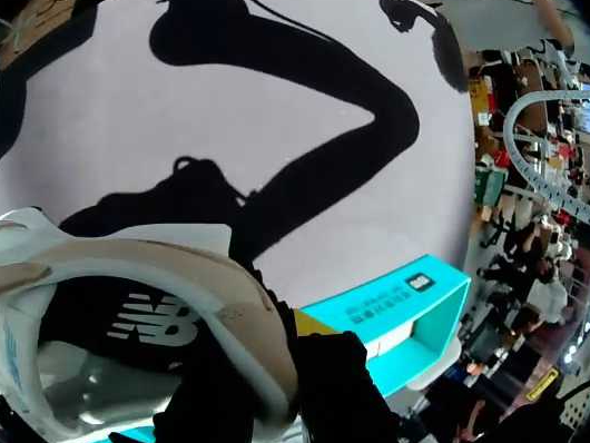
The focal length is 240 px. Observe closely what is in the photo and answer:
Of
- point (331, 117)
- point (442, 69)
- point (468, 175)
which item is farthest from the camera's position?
point (468, 175)

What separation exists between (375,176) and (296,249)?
194 millimetres

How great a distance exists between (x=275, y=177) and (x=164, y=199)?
16.7 cm

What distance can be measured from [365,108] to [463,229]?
488 mm

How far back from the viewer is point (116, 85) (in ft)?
0.723

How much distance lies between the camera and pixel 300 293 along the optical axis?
423mm

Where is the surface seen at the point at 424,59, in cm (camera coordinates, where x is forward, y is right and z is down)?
(37.4, 29.8, -35.7)

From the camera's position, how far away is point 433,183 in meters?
0.469

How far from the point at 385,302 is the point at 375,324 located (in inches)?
2.43

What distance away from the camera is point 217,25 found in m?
0.244

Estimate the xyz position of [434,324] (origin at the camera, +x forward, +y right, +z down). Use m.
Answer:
(0.520, 0.388, 0.279)

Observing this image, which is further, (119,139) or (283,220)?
(283,220)

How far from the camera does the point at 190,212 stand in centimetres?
31.7

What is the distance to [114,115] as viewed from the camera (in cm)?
23.4

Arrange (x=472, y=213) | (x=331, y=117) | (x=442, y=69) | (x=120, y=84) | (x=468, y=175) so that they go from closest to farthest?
(x=120, y=84) → (x=331, y=117) → (x=442, y=69) → (x=468, y=175) → (x=472, y=213)

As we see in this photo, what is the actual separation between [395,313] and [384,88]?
408 mm

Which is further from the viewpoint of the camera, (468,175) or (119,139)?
(468,175)

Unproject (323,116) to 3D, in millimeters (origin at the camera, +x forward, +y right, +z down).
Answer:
(342, 46, -164)

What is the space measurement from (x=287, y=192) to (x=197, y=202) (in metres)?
0.136

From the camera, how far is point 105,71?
8.05 inches

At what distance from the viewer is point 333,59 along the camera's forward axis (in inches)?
12.52

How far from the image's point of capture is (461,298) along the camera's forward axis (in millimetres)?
431

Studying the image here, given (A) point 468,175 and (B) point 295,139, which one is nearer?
(B) point 295,139
